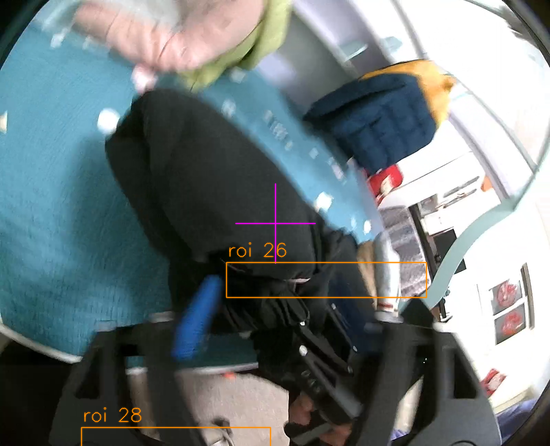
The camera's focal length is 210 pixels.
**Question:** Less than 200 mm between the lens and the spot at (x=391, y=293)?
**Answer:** nope

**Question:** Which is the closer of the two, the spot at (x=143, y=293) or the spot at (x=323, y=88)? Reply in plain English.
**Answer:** For the spot at (x=143, y=293) versus the spot at (x=323, y=88), closer to the camera is the spot at (x=143, y=293).

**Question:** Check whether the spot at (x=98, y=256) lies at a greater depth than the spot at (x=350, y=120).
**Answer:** nope

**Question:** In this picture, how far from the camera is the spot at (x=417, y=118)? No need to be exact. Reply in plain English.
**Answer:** In camera coordinates, the spot at (x=417, y=118) has a depth of 830 mm.

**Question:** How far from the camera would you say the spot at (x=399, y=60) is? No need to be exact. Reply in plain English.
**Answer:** The distance from the camera to the spot at (x=399, y=60) comes out to 723 mm.

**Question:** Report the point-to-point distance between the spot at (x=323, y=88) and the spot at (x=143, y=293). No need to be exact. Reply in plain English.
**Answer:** The spot at (x=323, y=88) and the spot at (x=143, y=293) are 1258 mm apart.

